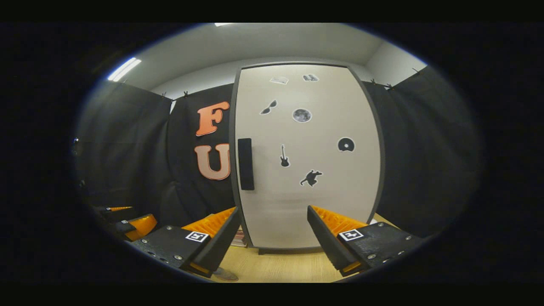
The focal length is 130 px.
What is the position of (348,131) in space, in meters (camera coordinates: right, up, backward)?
(0.196, 0.091, -0.277)

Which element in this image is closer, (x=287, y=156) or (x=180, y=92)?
(x=287, y=156)

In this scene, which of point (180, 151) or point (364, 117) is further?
point (180, 151)

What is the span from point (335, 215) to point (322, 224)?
0.076ft

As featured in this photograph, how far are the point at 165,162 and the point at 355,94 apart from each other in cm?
134.3

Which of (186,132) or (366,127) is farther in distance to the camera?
(186,132)

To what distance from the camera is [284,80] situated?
0.292 meters

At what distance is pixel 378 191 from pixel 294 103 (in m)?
0.380

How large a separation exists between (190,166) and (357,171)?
1.105 metres

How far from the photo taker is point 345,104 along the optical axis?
0.878 feet

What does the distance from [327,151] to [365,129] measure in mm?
141

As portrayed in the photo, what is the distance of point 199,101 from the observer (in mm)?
798

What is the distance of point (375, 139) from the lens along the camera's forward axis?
10.16 inches

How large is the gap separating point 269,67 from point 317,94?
0.621 ft

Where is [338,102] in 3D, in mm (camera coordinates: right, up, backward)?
(177, 186, -271)

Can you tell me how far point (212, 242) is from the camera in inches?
2.54

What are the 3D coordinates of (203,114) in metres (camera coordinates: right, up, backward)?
(-0.517, 0.416, -0.796)

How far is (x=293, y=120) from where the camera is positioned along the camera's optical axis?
30.2cm

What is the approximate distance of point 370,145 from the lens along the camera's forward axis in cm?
26.5

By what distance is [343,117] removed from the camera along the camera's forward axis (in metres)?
0.275

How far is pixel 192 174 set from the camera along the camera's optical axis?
36.00 inches
